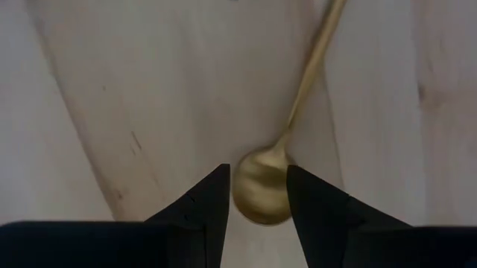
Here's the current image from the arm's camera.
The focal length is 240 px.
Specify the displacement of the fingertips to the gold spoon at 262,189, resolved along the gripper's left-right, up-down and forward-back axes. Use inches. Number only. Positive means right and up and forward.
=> (0.1, -0.6, 0.6)
